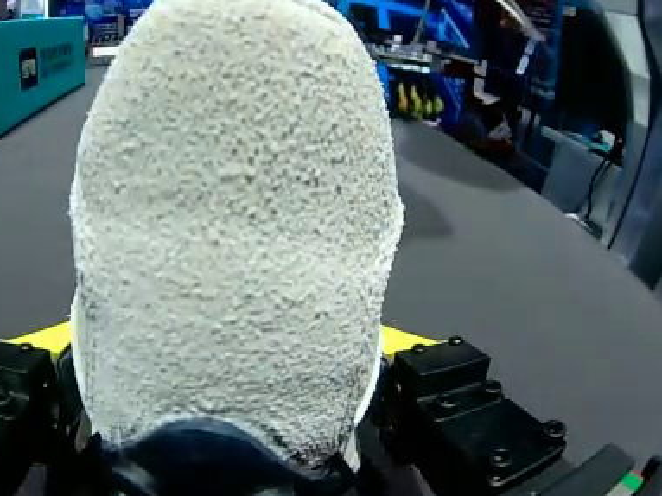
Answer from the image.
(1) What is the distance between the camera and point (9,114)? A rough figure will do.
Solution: 29 cm
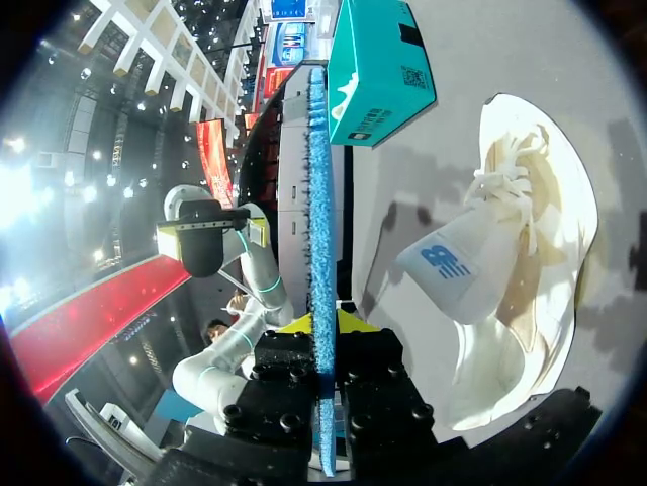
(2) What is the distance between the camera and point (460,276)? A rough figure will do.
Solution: 9 cm
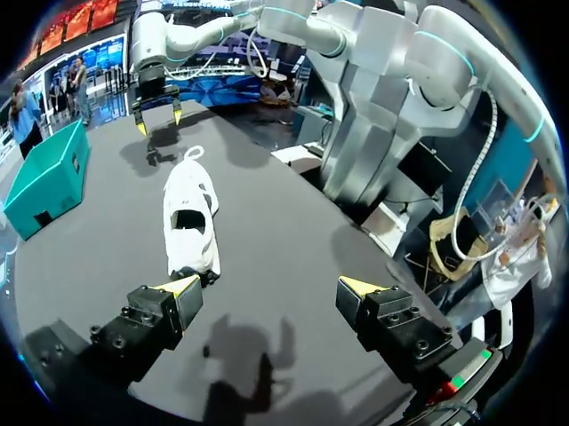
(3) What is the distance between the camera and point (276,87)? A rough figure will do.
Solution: 347 cm
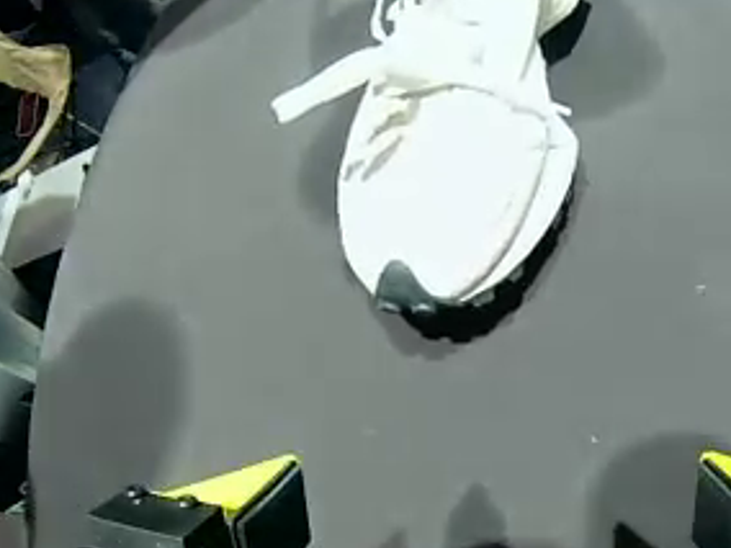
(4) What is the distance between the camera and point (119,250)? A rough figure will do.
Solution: 37 cm
